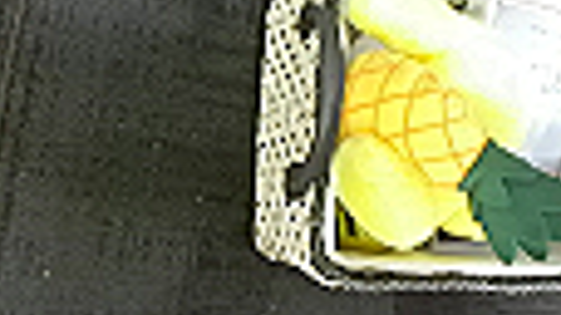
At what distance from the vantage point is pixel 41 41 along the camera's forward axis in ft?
1.392

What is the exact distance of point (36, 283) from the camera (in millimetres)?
411

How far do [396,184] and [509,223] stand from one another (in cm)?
7.4

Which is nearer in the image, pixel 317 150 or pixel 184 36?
pixel 317 150

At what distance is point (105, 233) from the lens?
1.414 ft

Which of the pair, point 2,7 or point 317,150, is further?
point 2,7

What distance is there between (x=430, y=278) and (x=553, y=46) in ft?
0.971

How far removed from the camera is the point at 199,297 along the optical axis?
454 mm

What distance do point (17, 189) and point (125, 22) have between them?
184 millimetres

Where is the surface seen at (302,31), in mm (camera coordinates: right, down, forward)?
(20, -108, 377)

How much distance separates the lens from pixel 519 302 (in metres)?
0.586

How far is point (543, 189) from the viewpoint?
24.5 centimetres

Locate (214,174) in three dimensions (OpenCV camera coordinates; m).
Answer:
(-0.068, 0.018, 0.466)

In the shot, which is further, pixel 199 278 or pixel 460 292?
pixel 460 292

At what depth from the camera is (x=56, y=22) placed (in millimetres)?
429

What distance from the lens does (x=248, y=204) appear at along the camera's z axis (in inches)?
18.71

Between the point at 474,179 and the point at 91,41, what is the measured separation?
0.369m

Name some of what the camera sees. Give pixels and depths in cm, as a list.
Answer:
- dark charcoal carpet floor [71,159]: 42.6 cm
